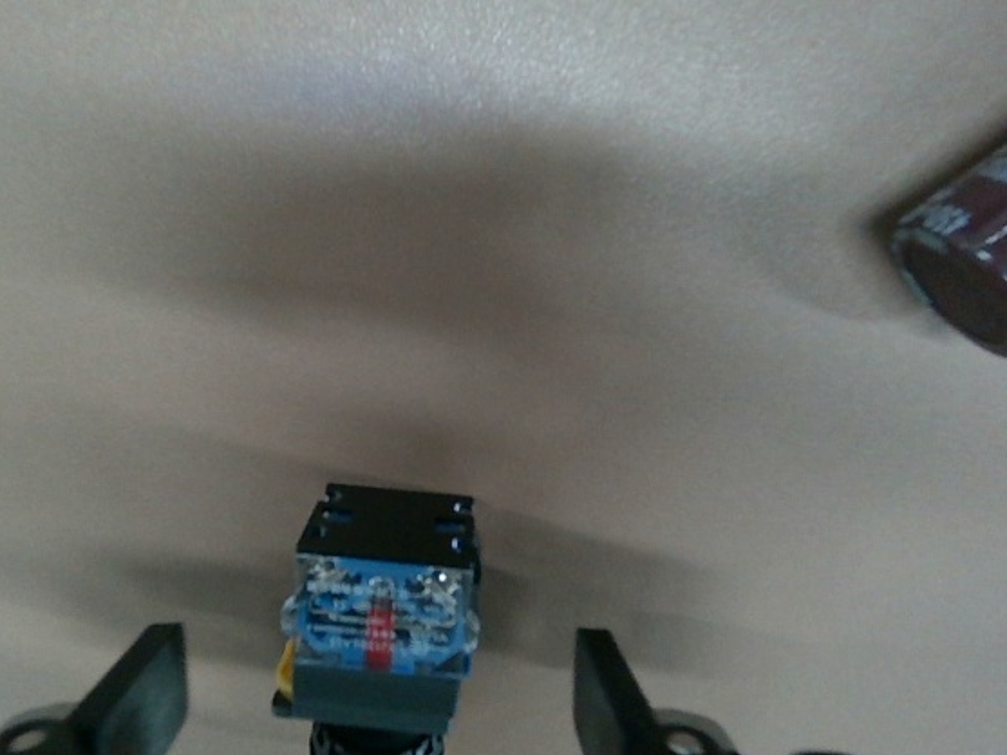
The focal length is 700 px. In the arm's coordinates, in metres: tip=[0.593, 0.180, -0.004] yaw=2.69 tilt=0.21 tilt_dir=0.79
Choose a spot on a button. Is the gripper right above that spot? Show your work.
Button: pixel (382, 616)
Where the gripper would land: (386, 647)
Error right in the picture ≈ 0.003 m
Error up in the picture ≈ 0.028 m
Picture right, in the arm's axes = (cos(yaw), sin(yaw)) = (cos(2.69), sin(2.69)) = (-0.900, 0.436)
Picture up, in the arm's axes = (-sin(yaw), cos(yaw)) = (-0.436, -0.900)
Move = error right × picture right + error up × picture up = 0.003 × (-0.900, 0.436) + 0.028 × (-0.436, -0.900) = (-0.015, -0.024) m
Target = tip + move = (0.593, 0.180) + (-0.015, -0.024) = (0.578, 0.156) m
Distance to move = √((-0.015)² + (-0.024)²) = 0.028 m
Lined up (within 0.02 m)? 0.028 ≥ 0.02, so no
